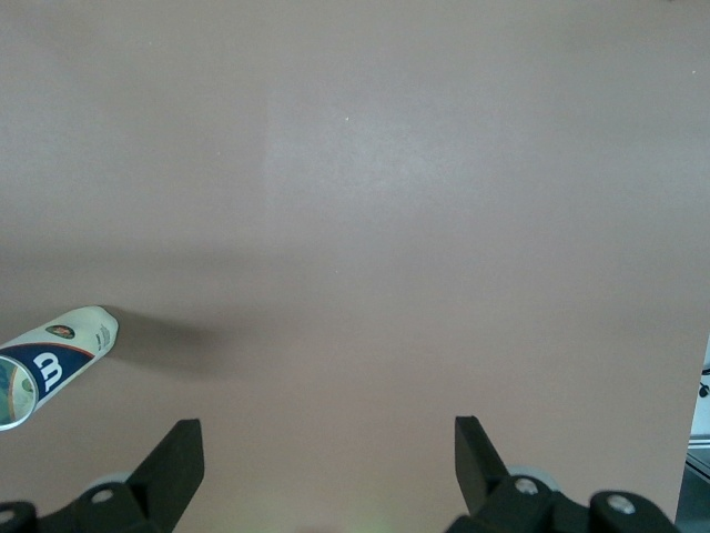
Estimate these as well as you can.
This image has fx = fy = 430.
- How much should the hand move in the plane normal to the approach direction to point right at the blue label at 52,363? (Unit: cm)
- Move 32.3 cm to the left and 8.1 cm down.
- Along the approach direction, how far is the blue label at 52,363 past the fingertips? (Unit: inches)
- The blue label at 52,363 is 11.9 in ahead.
